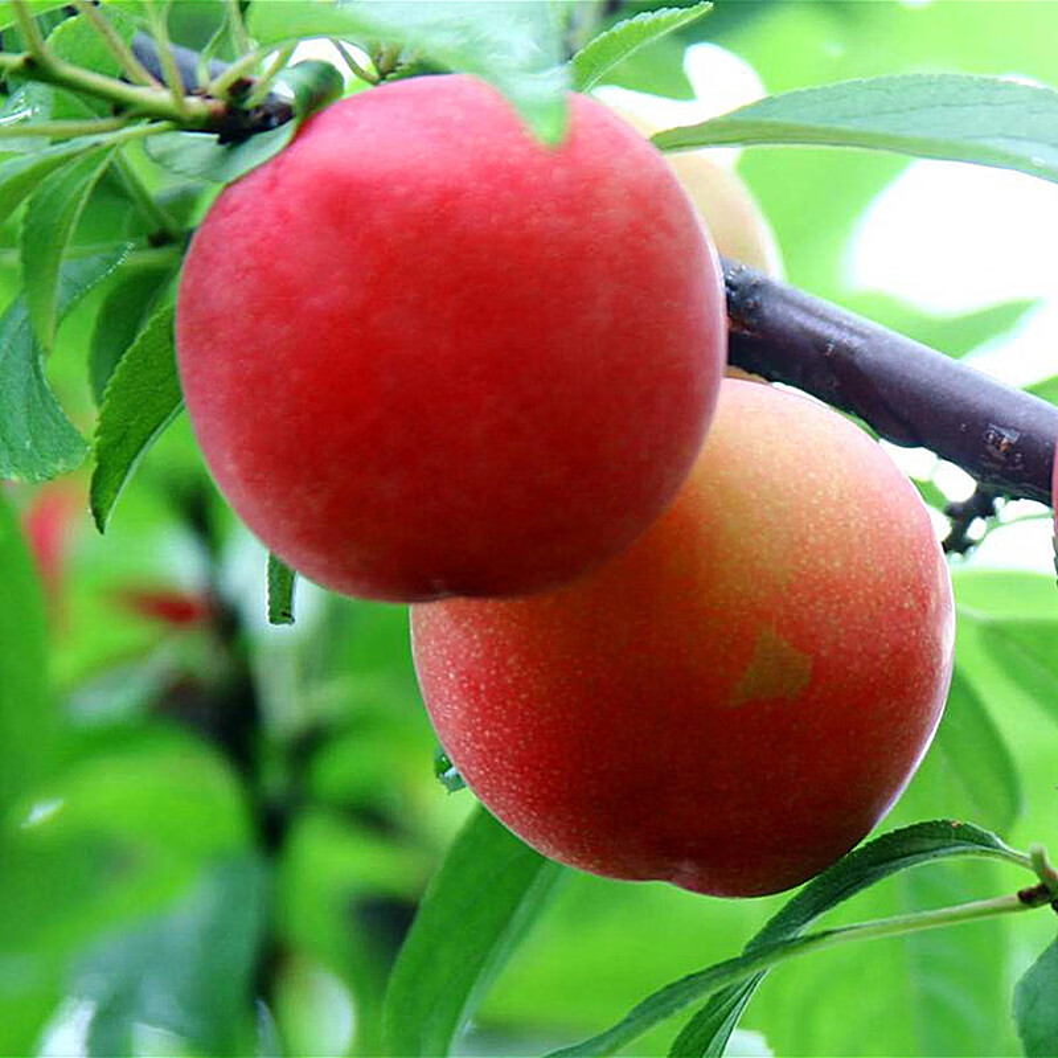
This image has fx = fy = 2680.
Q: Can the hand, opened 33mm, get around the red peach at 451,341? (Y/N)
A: N
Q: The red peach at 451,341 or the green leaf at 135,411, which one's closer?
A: red peach
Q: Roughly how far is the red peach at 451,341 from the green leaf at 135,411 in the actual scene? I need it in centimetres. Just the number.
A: 7.2
